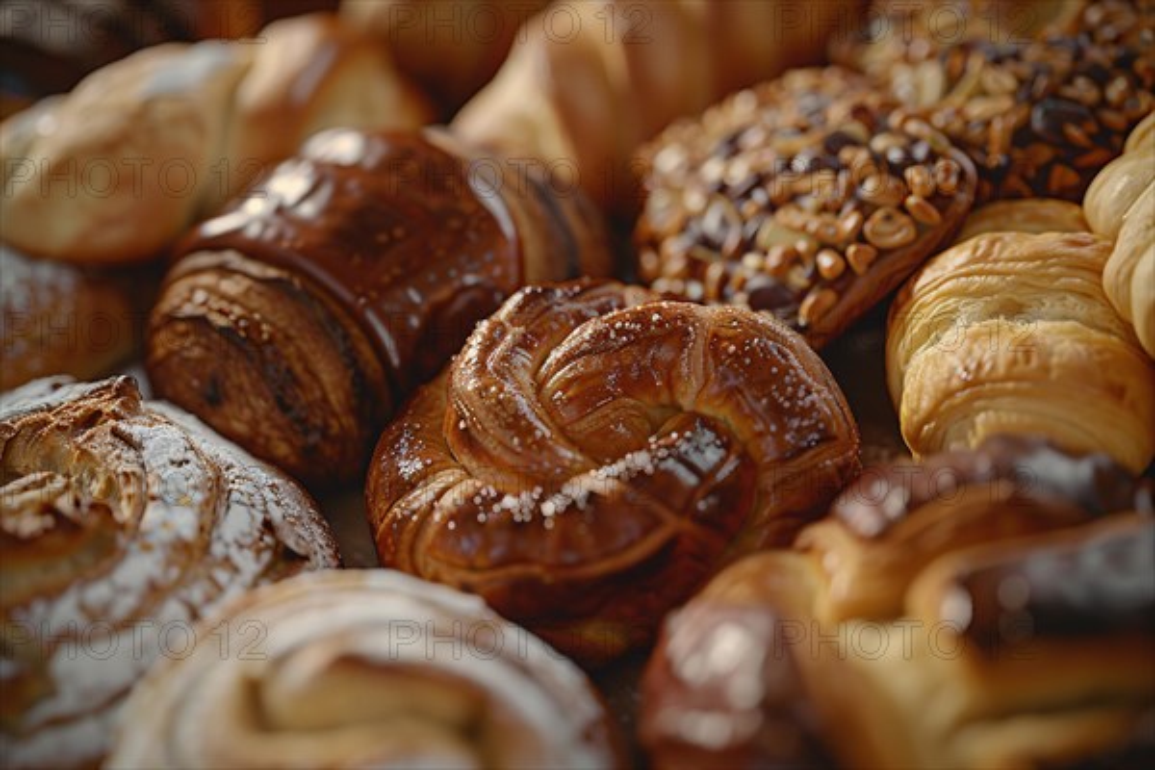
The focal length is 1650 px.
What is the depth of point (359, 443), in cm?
42.4
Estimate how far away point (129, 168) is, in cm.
46.3
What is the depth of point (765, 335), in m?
0.372
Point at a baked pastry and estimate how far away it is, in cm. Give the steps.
Position in the image: (605, 459)
Edges: (370, 516), (844, 401)
Size in the image = √((844 - 370)² + (516 - 401)²) = 488 px
Physical size ≈ 10.7 cm
Depth = focal length · physical size / size in the image = 1650 · 10.7 / 488 = 36.2 cm
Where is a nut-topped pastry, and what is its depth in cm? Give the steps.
Position in the image: (797, 199)
Edges: (640, 226), (975, 176)
Size in the image = √((975 - 640)² + (226 - 176)²) = 339 px
Physical size ≈ 8.8 cm
Depth = focal length · physical size / size in the image = 1650 · 8.8 / 339 = 42.8 cm
